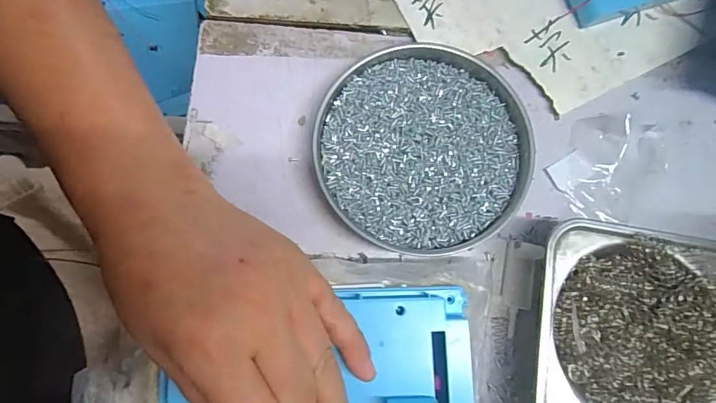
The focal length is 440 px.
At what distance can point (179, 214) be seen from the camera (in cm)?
19.4

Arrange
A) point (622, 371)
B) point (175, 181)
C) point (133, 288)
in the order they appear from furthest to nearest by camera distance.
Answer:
point (622, 371), point (175, 181), point (133, 288)

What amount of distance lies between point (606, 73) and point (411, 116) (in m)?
0.145

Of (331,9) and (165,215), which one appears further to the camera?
(331,9)

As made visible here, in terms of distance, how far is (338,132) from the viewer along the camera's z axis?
29.0 centimetres

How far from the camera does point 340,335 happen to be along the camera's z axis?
0.682 ft

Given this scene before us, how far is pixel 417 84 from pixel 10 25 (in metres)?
0.226

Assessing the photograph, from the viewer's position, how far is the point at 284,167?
0.976ft

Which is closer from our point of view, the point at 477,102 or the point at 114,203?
the point at 114,203

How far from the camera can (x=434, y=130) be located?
0.298 metres

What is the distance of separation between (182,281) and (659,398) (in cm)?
25.3

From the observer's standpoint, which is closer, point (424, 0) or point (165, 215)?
point (165, 215)

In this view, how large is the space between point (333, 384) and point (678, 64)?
0.324m

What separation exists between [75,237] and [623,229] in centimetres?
38.7

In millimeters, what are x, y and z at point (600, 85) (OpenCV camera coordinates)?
(171, -82, 311)

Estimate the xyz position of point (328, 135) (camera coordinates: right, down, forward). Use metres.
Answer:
(-0.019, -0.043, 0.290)

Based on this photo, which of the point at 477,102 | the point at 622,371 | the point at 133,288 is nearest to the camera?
the point at 133,288

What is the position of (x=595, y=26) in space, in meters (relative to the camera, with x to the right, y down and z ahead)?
(0.171, -0.125, 0.317)

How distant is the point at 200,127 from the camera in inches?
11.85

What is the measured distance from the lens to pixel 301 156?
298mm

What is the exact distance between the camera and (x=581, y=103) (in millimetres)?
309

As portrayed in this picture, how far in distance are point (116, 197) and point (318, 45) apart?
0.601 feet

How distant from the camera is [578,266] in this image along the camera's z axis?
250 mm
